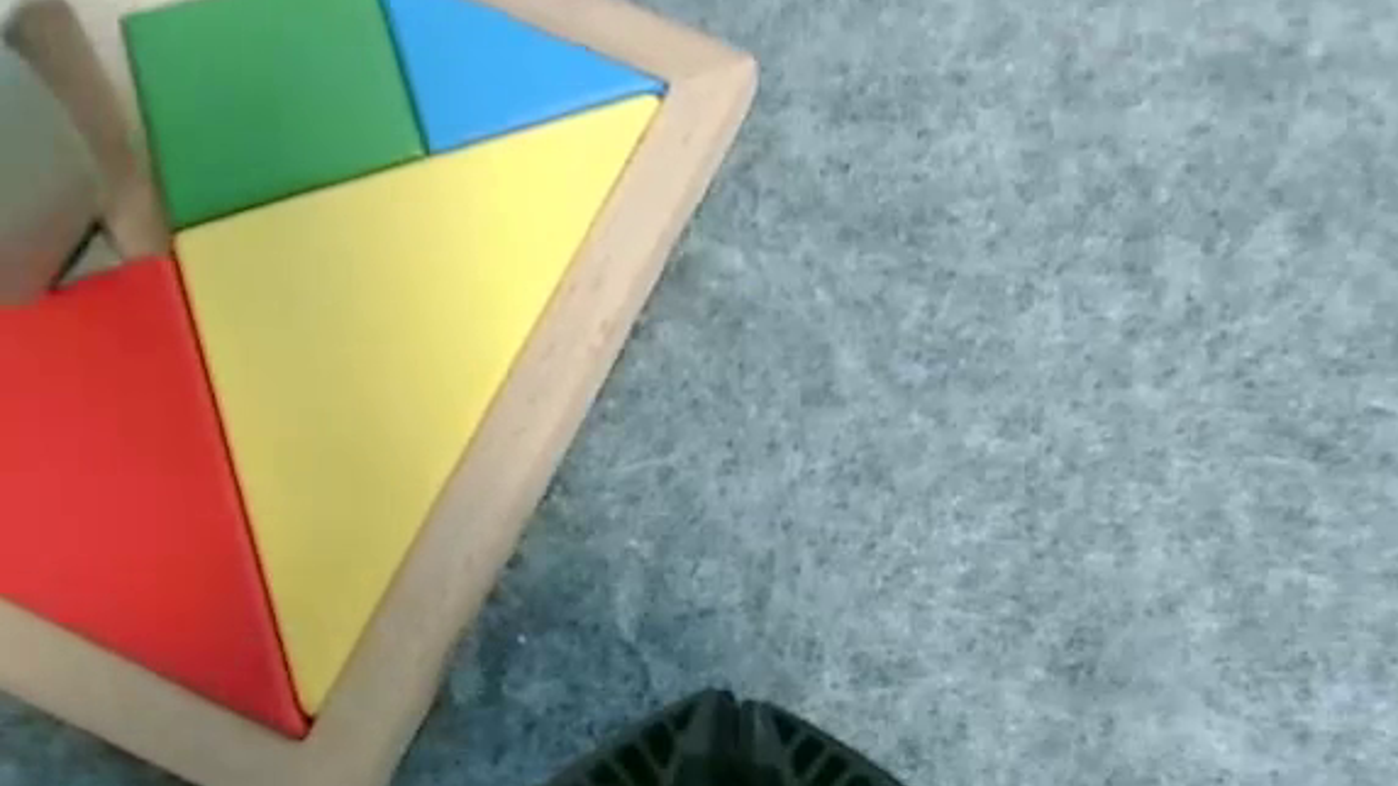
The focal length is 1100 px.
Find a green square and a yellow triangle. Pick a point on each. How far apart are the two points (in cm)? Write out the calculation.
Green square: pixel (269, 81), depth ≈ 15.2 cm
Yellow triangle: pixel (367, 308), depth ≈ 14.4 cm
Gap across the image ≈ 3.6 cm
Depth gap = 15.2 - 14.4 = 0.8 cm
Straight-line distance = sqrt(gap across the image^2 + depth gap^2) = sqrt(3.6^2 + 0.8^2) = 3.7 cm
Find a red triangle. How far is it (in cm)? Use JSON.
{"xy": [128, 550], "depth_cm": 13.5}
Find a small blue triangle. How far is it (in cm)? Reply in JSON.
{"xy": [484, 74], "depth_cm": 15.4}
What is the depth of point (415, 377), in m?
0.143
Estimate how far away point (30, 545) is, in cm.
13.5
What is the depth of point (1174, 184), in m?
0.165
